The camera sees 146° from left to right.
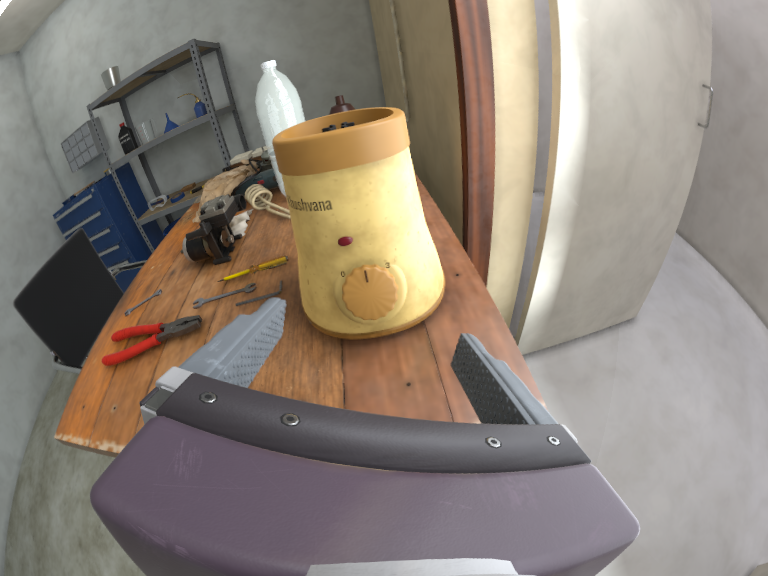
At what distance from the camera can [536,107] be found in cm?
56.7

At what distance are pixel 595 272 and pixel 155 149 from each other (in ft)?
9.004

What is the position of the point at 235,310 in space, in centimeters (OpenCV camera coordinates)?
(-21.3, 3.2, 39.7)

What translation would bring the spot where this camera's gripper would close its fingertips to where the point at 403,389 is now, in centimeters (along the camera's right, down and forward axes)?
(2.6, 6.7, 9.1)

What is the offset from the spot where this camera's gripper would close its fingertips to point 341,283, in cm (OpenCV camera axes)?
(-3.3, -3.3, 10.3)

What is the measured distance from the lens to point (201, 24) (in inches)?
45.48

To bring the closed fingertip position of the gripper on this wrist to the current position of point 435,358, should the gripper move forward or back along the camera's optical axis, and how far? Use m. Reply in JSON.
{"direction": "forward", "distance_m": 0.113}

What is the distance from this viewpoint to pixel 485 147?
593 mm

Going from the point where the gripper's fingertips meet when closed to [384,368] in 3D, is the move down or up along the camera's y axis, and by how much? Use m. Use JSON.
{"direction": "down", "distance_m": 0.052}

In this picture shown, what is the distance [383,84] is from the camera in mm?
1639

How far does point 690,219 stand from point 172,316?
283.8cm

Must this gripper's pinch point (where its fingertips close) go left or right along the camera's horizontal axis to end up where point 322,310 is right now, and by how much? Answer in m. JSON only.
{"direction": "left", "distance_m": 0.057}

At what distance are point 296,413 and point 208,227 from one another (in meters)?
0.498

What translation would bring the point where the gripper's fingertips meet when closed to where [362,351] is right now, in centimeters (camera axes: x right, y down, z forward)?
(-1.5, 3.9, 13.3)

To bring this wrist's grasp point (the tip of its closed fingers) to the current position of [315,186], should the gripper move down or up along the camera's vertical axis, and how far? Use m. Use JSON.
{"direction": "up", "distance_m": 0.113}

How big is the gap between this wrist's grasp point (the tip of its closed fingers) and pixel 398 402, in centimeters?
11.4

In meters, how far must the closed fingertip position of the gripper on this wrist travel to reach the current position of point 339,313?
0.129

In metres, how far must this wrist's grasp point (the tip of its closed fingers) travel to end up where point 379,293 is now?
0.095

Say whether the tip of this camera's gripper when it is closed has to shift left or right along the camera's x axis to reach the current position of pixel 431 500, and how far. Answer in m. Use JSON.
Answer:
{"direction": "right", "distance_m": 0.016}

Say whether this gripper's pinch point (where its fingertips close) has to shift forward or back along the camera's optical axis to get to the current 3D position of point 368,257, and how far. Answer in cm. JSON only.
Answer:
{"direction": "forward", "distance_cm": 9.3}
